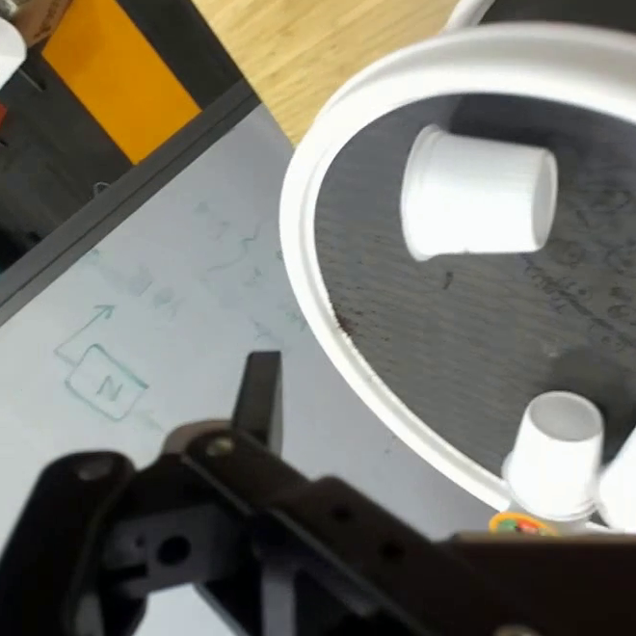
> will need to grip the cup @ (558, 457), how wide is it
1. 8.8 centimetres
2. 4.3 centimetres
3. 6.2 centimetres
2
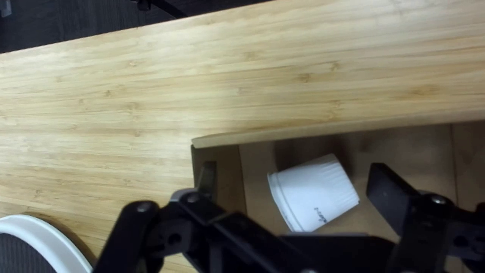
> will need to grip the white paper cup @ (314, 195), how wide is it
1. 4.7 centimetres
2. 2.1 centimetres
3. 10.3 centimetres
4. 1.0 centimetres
1
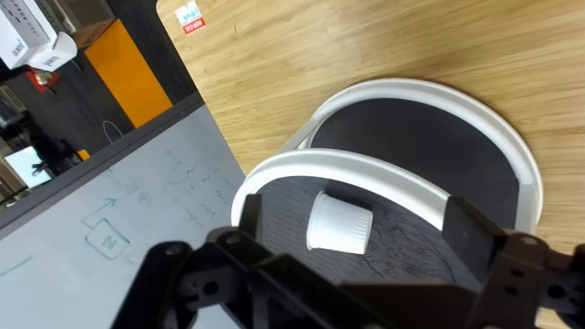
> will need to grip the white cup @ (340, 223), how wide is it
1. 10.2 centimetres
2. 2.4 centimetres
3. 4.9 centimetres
3
